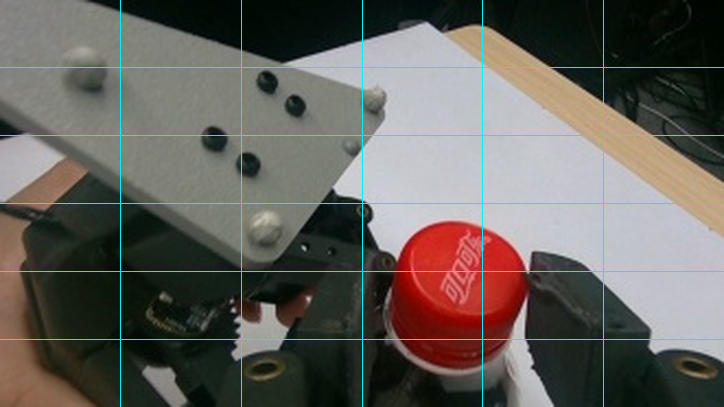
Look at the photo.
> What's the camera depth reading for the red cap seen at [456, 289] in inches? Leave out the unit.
4.0
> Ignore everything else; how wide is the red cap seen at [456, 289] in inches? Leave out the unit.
1.1
